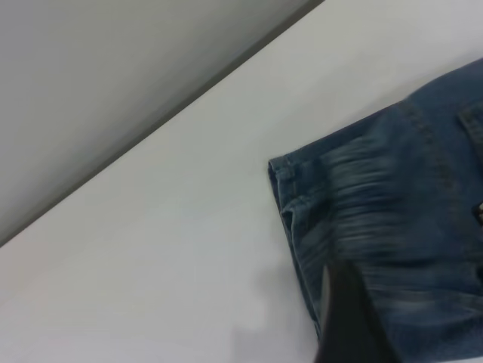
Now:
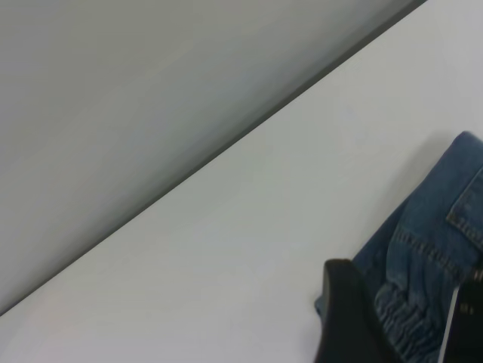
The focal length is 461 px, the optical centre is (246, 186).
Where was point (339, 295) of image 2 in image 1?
on the gripper
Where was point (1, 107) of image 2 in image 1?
out of view
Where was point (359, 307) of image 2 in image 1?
on the gripper
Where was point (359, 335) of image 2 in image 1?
on the gripper
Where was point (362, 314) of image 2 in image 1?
on the gripper
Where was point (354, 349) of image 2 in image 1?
on the gripper
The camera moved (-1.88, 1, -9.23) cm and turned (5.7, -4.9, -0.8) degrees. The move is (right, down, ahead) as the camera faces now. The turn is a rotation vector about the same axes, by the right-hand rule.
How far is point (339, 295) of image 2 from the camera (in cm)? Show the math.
Same point in image 1: it moves with the camera, so can't triangulate
Depth ≈ 10.4 cm
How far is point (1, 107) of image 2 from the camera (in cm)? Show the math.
Same point in image 1: out of view, so can't triangulate
Depth ≈ 32.6 cm
